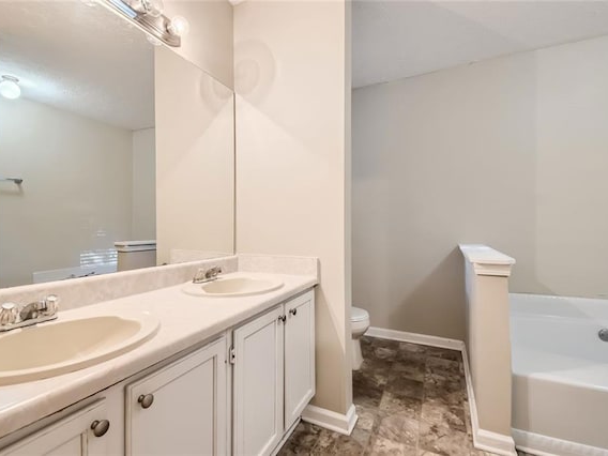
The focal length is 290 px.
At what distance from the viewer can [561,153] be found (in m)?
2.30

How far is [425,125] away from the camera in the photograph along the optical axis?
2742mm

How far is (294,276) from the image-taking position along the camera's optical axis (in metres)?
1.66

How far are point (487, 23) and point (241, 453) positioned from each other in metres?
2.89

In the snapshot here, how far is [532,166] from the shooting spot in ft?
7.82

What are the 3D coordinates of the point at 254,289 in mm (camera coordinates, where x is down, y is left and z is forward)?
(335, 274, 1590)

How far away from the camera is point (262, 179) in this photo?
5.94ft

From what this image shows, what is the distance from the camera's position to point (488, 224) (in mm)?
2516

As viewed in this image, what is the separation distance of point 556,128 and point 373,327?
7.32 feet

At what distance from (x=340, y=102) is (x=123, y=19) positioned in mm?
1071

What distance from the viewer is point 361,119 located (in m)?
2.97

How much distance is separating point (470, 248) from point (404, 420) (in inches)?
49.7

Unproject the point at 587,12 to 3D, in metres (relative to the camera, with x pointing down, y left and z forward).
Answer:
(-1.40, -1.83, 1.97)

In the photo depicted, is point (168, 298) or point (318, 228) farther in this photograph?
point (318, 228)

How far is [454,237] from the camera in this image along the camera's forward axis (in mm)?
2630

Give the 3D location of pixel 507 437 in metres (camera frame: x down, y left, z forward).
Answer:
(1.04, -1.01, 1.49)

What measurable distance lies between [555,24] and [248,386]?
2.95 meters

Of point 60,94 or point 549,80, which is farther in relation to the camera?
point 549,80

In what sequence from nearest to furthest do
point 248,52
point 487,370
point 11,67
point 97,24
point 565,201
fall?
1. point 11,67
2. point 97,24
3. point 487,370
4. point 248,52
5. point 565,201

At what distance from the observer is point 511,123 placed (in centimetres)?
245

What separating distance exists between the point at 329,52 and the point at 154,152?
108 centimetres

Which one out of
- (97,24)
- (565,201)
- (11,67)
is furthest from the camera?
(565,201)

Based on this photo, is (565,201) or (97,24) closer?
(97,24)
